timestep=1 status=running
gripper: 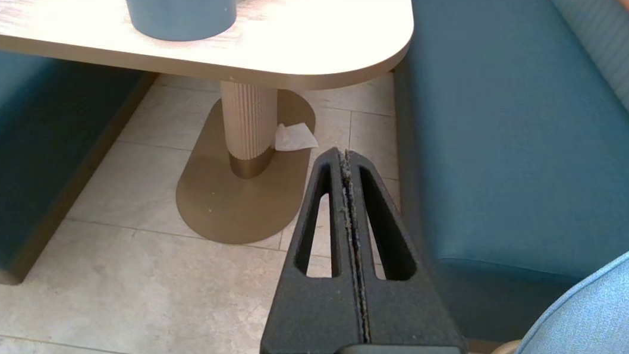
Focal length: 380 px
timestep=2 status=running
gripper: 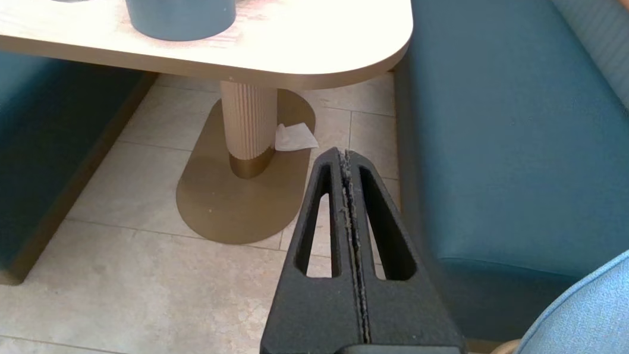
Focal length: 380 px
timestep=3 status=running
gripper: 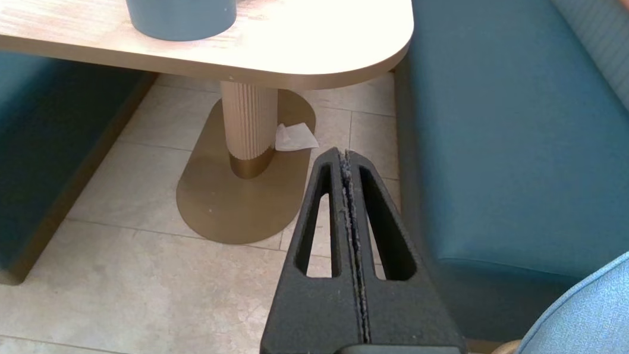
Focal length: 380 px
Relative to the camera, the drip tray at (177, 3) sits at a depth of 38cm.
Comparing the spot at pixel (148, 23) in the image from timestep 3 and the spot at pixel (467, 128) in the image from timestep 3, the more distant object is the spot at pixel (467, 128) in the image from timestep 3.
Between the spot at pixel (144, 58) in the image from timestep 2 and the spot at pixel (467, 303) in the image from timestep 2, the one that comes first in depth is the spot at pixel (144, 58) in the image from timestep 2.
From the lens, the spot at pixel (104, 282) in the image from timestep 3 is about 98cm away.
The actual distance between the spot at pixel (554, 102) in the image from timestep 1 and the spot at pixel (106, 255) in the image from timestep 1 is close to 120cm.
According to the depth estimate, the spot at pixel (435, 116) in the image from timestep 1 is 84cm from the camera.
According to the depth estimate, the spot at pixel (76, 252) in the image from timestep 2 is 102cm from the camera.
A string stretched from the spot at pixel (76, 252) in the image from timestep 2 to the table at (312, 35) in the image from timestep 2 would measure 95cm.
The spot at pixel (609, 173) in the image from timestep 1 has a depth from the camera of 77cm.
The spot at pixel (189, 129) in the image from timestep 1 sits 136cm from the camera.
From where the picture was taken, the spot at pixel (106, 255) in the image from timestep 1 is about 102cm away.
